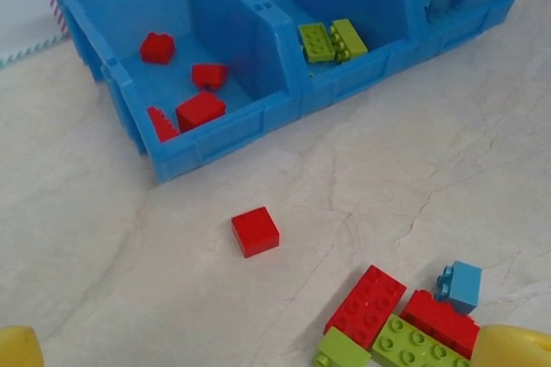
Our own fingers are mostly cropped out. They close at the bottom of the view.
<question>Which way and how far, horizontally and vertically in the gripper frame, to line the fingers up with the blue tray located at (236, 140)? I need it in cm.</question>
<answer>1.5 cm left, then 6.8 cm down</answer>
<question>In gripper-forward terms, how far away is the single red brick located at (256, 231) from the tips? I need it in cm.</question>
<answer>Roughly 23.6 cm</answer>
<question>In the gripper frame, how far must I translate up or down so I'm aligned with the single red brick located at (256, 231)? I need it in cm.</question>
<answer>11.8 cm down</answer>
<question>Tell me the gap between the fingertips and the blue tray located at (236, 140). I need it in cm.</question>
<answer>Roughly 32.4 cm</answer>
